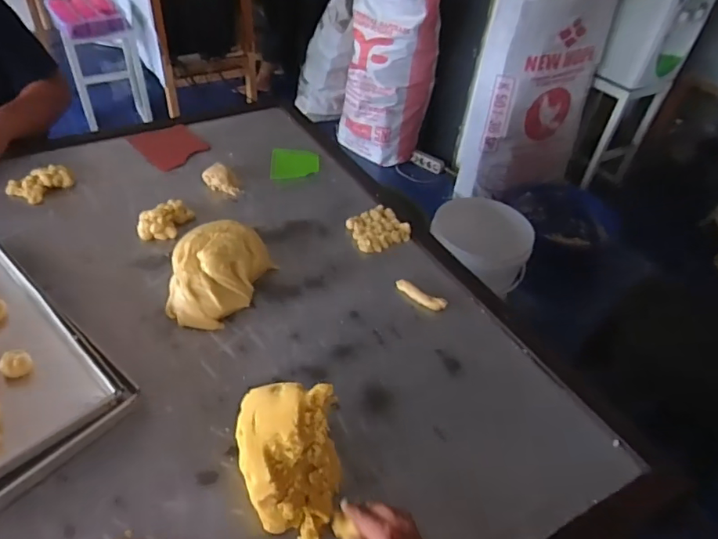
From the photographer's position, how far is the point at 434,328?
0.813 meters

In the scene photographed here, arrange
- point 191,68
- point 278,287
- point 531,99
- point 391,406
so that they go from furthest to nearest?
point 191,68 > point 531,99 > point 278,287 > point 391,406

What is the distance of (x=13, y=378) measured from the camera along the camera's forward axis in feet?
2.102

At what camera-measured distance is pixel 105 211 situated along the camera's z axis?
96.9 centimetres

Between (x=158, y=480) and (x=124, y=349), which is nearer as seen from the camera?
(x=158, y=480)

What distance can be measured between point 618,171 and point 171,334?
2351 millimetres

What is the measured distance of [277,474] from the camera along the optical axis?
1.853 feet

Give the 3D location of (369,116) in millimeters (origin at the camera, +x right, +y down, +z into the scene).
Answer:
(49, -717, 2371)

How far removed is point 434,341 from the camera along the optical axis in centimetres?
79.8

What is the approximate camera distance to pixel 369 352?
77.3cm

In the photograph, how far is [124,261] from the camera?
34.23 inches

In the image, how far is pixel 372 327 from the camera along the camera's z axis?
807 millimetres

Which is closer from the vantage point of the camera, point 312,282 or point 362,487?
point 362,487

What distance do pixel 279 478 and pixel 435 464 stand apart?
0.696ft

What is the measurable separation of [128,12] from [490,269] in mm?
2137

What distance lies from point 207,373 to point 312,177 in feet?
1.793

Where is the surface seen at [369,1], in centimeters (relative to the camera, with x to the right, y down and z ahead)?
(4.0, -112.0, 212.0)

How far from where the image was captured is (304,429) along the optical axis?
1.881ft

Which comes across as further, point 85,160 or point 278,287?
point 85,160

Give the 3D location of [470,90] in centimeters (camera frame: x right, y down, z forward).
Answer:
(46.3, -75.1, 215.1)

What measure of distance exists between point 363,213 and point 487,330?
337mm

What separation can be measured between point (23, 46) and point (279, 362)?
1033mm

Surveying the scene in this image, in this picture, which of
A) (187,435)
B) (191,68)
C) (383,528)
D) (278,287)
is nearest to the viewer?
(383,528)
